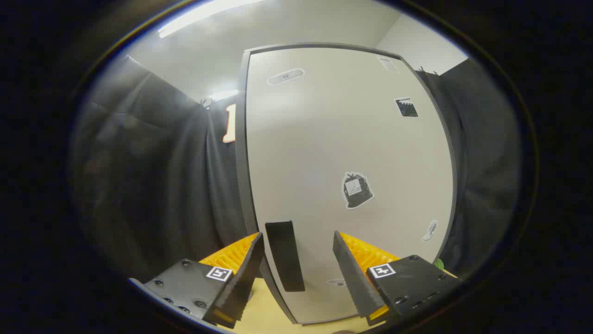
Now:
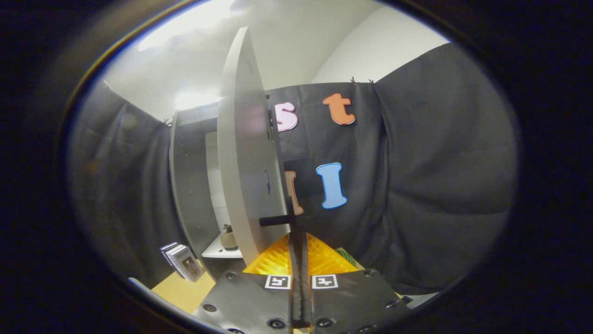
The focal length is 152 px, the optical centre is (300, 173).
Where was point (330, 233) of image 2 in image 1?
hidden
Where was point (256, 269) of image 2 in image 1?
on the gripper
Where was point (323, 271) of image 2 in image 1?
on the gripper
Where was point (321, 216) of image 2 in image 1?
hidden
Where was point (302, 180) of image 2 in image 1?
hidden
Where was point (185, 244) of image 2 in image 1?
hidden
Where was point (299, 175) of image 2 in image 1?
hidden
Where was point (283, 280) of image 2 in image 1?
on the gripper
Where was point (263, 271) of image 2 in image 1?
on the gripper
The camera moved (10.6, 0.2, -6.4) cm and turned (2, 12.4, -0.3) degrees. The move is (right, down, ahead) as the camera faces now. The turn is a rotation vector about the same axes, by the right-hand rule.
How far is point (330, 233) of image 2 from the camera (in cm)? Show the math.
Same point in image 1: hidden, so can't triangulate
Estimated depth ≈ 29.9 cm
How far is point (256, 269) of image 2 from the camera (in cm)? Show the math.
Same point in image 1: it moves with the camera, so can't triangulate
Estimated depth ≈ 7.4 cm
